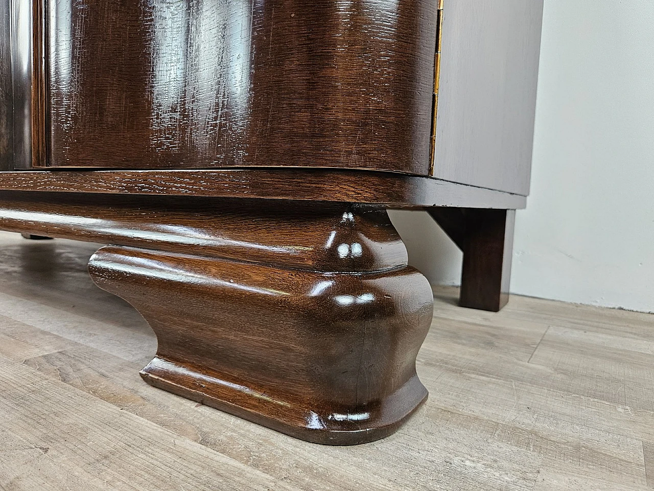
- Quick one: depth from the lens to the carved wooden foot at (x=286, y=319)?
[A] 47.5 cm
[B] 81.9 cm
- A
